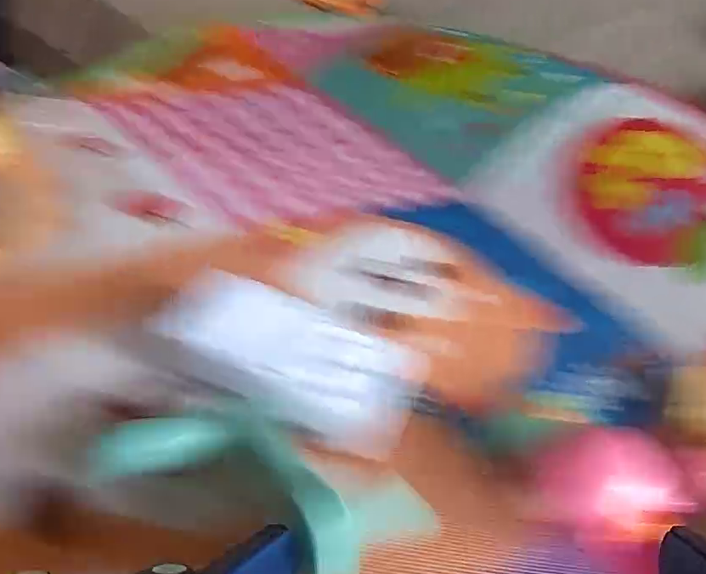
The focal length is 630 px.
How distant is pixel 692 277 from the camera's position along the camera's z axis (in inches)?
14.08

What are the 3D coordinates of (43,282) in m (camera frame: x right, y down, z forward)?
(-0.127, -0.006, 0.237)

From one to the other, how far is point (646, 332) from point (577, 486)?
199 mm

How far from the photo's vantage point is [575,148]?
42.2cm

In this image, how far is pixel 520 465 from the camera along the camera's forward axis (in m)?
0.208

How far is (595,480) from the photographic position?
0.186 metres

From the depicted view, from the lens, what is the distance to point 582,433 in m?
0.203

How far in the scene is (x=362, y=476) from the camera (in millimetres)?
201

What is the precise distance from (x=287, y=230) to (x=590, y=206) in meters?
0.206

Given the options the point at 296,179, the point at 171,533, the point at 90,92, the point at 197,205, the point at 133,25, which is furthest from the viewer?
the point at 133,25

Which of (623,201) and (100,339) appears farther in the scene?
(623,201)

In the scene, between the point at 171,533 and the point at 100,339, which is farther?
the point at 100,339

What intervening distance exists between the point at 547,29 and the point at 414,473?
1.107 m

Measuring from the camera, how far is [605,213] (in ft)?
1.293

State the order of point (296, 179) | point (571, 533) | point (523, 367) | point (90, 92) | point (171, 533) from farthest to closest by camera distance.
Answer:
point (90, 92) > point (296, 179) > point (523, 367) > point (571, 533) > point (171, 533)

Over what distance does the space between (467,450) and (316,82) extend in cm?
38.4

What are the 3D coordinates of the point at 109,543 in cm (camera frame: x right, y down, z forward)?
(-6.9, 6.6, 15.5)

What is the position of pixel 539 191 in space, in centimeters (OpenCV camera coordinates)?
(12.4, -6.7, 41.6)

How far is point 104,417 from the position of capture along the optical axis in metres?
0.191

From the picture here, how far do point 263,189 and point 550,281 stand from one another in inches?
6.92

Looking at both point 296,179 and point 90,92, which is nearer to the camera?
point 296,179

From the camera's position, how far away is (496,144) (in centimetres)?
44.2

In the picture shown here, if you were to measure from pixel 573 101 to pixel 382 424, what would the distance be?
0.344m
